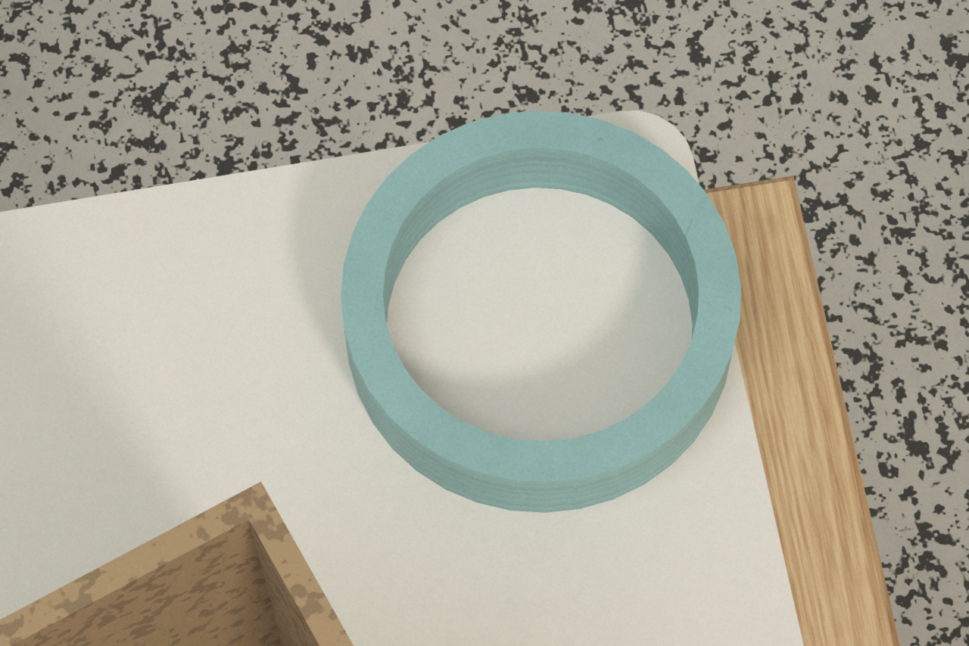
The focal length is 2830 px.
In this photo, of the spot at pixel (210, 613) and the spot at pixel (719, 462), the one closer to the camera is the spot at pixel (210, 613).
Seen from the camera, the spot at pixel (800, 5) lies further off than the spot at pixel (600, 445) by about one hundred nine centimetres.
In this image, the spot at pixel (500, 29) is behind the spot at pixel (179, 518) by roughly one hundred seven centimetres.
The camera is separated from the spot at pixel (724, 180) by one hundred seventy-two centimetres.
